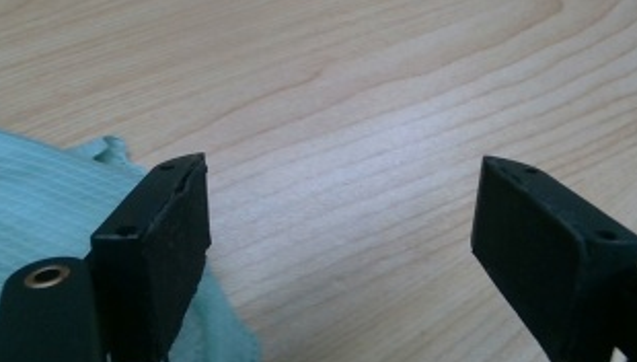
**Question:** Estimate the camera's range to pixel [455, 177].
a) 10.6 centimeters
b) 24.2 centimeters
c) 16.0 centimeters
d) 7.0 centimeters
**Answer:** c) 16.0 centimeters

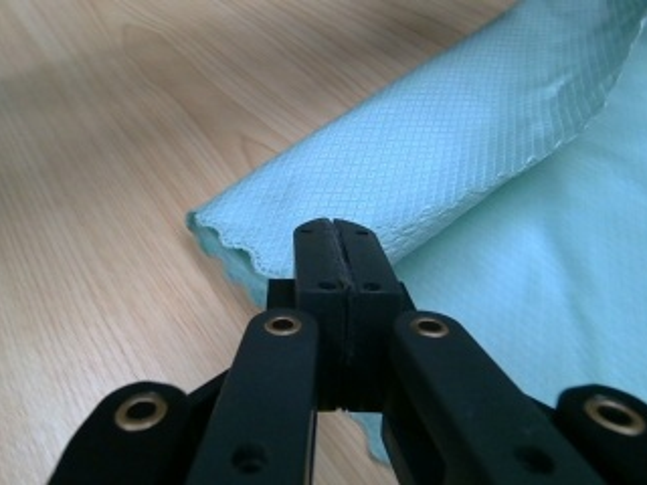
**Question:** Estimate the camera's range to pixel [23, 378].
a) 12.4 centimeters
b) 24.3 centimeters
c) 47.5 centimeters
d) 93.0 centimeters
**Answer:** a) 12.4 centimeters

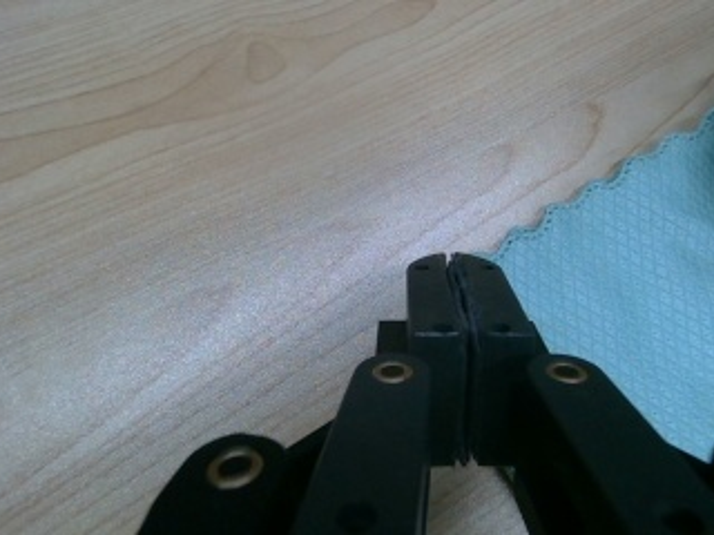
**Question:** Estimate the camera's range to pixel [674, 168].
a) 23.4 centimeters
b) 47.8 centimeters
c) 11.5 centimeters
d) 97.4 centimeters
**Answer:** c) 11.5 centimeters

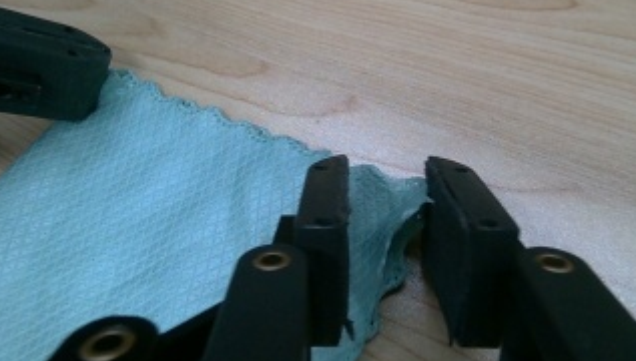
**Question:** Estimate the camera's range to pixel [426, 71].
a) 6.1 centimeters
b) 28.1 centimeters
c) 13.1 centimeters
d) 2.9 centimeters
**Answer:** c) 13.1 centimeters

